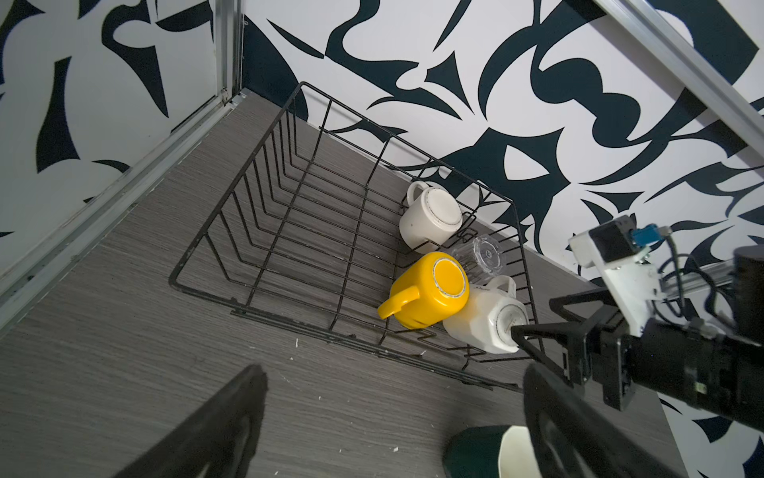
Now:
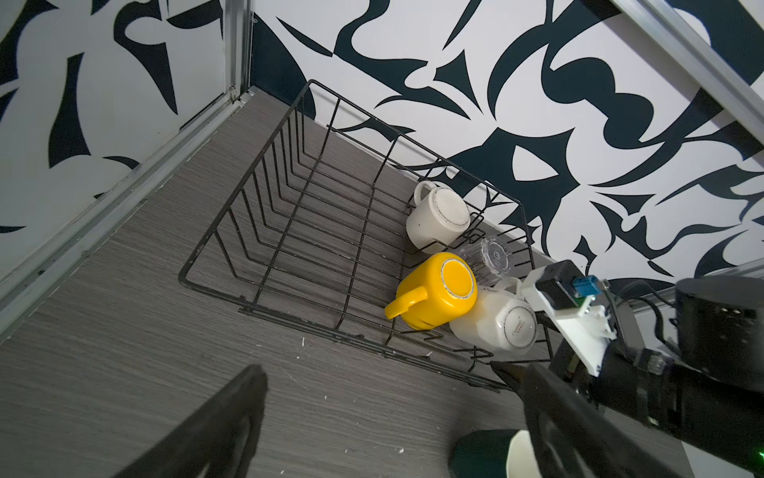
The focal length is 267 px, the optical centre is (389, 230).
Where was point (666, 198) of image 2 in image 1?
[654, 196]
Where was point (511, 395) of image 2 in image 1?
[504, 392]
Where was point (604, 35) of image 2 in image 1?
[590, 36]
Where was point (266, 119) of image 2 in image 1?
[258, 121]
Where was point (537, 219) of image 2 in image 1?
[530, 217]
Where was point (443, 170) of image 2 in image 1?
[436, 170]
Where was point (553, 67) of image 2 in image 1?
[541, 68]
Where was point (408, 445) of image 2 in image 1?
[402, 444]
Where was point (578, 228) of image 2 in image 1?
[569, 225]
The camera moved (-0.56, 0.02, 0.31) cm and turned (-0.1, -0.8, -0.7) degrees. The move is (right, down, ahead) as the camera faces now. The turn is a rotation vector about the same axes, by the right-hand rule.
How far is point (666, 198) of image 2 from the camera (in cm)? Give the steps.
Same point in image 1: (654, 196)
Lens distortion: small
With the camera's turn undone = (654, 196) rotated by (0.1, 0.8, 0.7) degrees = (662, 198)
Disparity in x = 662 - 666 = -4 px, too small to triangulate
Estimated depth ≈ 57.8 cm
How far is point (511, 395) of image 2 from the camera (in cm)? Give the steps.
Same point in image 1: (504, 392)
Lens distortion: small, but non-square pixels can throw off triangulation
Estimated depth ≈ 44.6 cm
